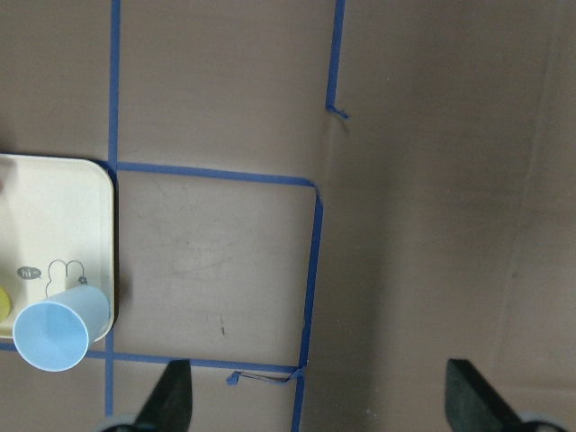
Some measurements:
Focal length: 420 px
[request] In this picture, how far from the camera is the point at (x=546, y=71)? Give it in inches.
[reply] 18.4 inches
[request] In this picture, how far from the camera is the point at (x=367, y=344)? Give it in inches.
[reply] 20.4 inches
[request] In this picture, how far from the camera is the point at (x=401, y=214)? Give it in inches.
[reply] 19.3 inches
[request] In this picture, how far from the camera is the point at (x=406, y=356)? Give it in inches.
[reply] 20.5 inches
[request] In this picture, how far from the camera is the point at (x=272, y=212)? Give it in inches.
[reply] 19.2 inches
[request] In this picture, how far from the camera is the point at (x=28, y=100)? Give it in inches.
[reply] 18.2 inches
